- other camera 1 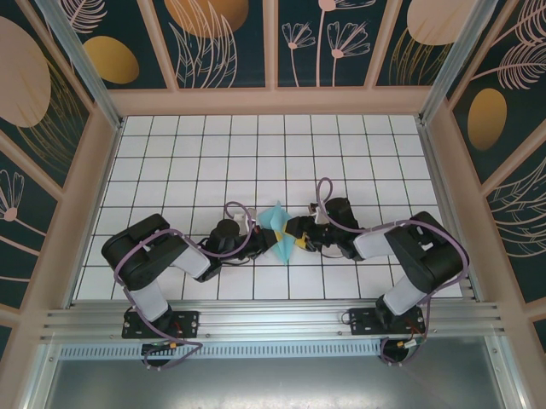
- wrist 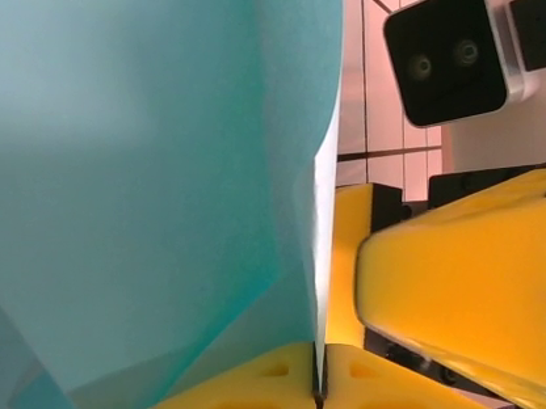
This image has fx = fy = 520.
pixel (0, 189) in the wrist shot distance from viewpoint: 4.0 inches
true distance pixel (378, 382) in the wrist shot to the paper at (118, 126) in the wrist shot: 3.1 inches
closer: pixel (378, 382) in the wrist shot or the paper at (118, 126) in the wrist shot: pixel (378, 382) in the wrist shot
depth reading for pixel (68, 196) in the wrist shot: 4.4 inches
